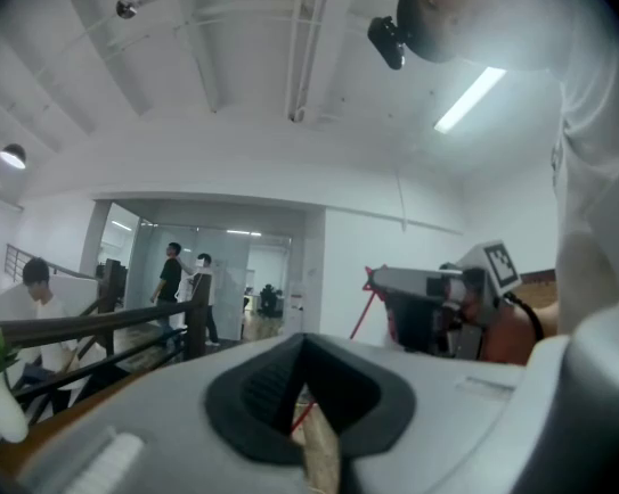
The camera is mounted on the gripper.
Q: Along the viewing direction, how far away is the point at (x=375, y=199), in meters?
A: 2.092 m
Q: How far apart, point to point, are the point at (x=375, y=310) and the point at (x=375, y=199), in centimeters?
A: 135.0 cm
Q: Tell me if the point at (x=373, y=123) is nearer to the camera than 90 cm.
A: no
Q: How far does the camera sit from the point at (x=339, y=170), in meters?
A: 2.098 m
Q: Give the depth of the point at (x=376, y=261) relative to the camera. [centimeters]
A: 198.2 cm
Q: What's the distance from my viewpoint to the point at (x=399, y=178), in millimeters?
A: 2275 mm
